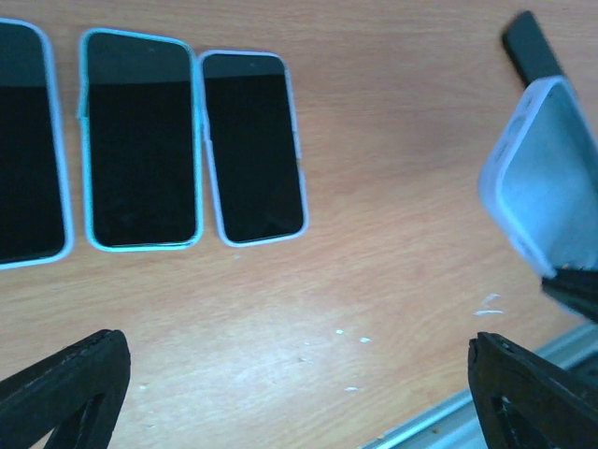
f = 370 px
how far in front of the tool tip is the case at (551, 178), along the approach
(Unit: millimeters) 144 mm
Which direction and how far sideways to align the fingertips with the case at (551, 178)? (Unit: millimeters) Right: 155 mm
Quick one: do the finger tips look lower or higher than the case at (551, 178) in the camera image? Lower
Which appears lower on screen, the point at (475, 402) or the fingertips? The point at (475, 402)
